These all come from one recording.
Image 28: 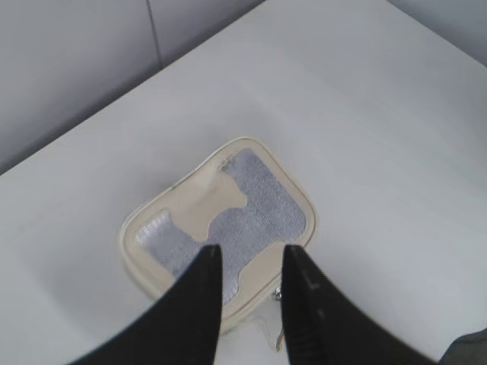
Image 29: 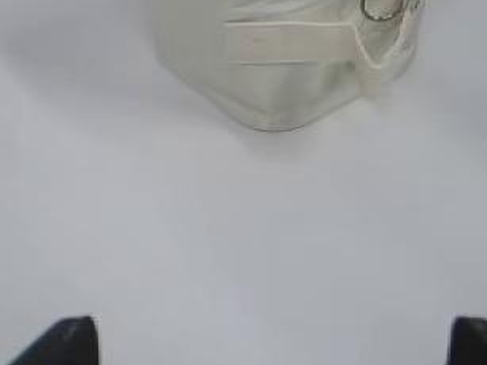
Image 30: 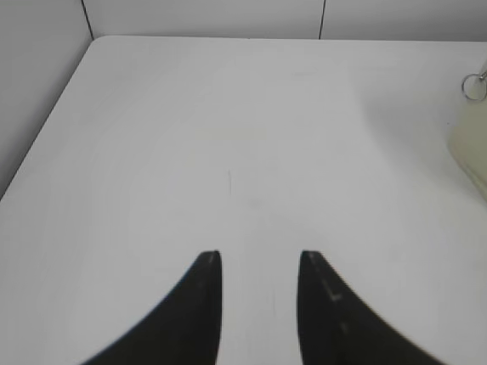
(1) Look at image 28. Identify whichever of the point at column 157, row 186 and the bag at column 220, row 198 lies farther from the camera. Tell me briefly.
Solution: Looks like the point at column 157, row 186.
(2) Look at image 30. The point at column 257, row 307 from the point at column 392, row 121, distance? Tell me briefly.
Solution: Around 32 centimetres, point to point.
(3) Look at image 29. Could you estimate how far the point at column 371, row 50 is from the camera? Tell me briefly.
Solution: About 50 centimetres from the camera.
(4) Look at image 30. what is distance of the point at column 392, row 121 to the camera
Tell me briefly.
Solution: 55 centimetres.
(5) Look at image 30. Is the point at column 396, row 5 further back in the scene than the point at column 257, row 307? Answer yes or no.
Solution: Yes
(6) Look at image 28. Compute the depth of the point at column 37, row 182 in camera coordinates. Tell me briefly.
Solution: Close to 50 centimetres.
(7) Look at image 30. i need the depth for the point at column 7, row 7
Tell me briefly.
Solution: It's roughly 48 centimetres from the lens.
